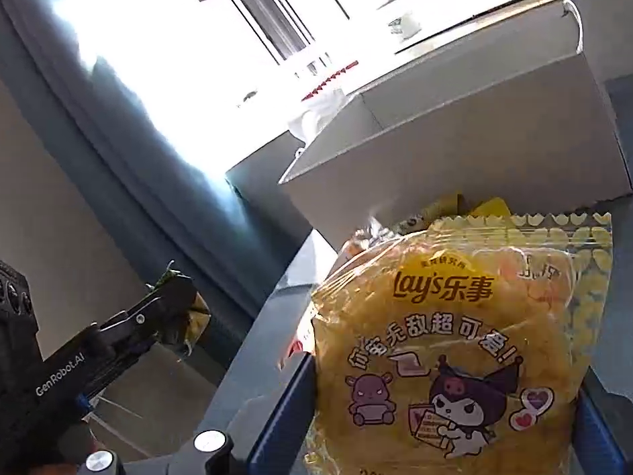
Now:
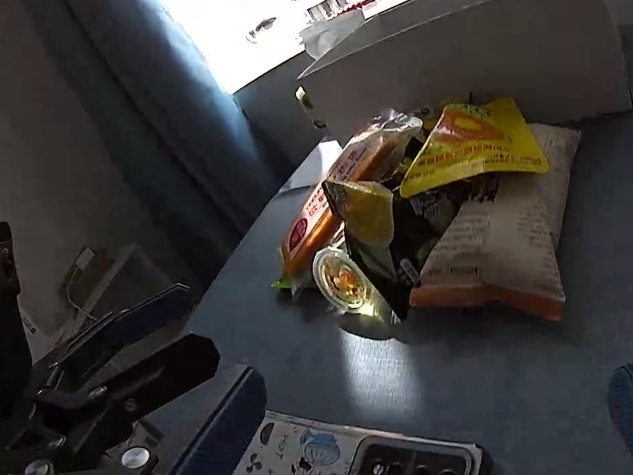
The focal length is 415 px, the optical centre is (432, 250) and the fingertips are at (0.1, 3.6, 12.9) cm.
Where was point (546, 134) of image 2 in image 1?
[539, 245]
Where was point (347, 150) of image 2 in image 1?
[335, 270]
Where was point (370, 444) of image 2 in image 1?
out of view
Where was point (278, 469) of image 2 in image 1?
out of view
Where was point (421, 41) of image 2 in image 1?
[401, 142]
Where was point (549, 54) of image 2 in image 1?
[538, 146]
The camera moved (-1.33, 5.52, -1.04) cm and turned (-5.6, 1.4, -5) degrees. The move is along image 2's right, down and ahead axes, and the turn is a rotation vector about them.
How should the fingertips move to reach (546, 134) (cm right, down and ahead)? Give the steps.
Match in image 1: (539, 245)
Lens distortion: too large to triangulate
Estimated depth ≈ 26.2 cm
Right of the camera ≈ 7.6 cm
Down from the camera ≈ -7.8 cm
Offset = (right, down, depth) - fingertips = (7.6, -7.8, 26.2) - (0.1, 3.6, 12.9) = (7.5, -11.4, 13.3) cm
Is that point where the fingertips would close? no
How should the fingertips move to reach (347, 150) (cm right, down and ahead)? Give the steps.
Match in image 1: (335, 270)
Lens distortion: small
With the camera's turn undone = (335, 270) rotated by (5.6, -1.4, 5) degrees = (325, 220)
Shift in y = 220 - 150 = 70 px
Pixels from centre = 220 - 250 = -30 px
Depth = (focal length * move down - pixels from centre * move ahead) / shift = (415 * 5.52 - (-30) * (-1.04)) / 70 = (2290.8 - 31.2) / 70 = 2259.6 / 70 = 32.3 cm
Right of the camera ≈ -6.9 cm
Down from the camera ≈ -8.0 cm
Offset = (right, down, depth) - fingertips = (-6.9, -8.0, 32.3) - (0.1, 3.6, 12.9) = (-7.0, -11.6, 19.4) cm
Is that point where the fingertips would close? no
